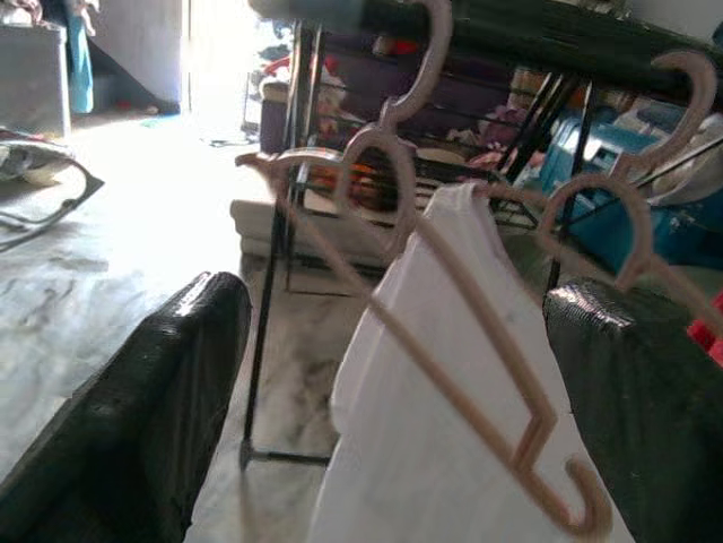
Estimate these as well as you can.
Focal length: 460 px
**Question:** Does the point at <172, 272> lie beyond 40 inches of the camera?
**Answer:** yes

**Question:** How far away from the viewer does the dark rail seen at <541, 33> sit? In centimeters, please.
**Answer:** Roughly 25.4 centimeters.

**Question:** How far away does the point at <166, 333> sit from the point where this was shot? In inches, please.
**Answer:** It's 2.8 inches away.

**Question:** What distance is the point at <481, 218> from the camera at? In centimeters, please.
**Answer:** 36.2 centimeters or so.

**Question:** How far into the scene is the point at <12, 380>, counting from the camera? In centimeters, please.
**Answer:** Looks like 96.6 centimeters.

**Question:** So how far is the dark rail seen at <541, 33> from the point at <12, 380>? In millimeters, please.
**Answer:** About 1160 millimeters apart.

